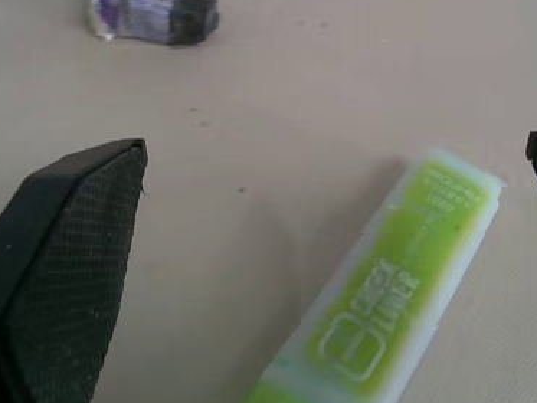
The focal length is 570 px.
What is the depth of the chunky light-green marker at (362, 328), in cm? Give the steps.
Real size: about 2.4 cm
Edges: (318, 298), (416, 366)
Size in the image = sqrt((416 - 318)^2 + (366 - 298)^2) = 119 px
Distance = focal length * real size / size in the image = 570 * 2.4 / 119 = 11.5 cm
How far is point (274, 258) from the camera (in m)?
0.141
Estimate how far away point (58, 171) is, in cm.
7.6
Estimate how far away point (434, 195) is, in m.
0.142
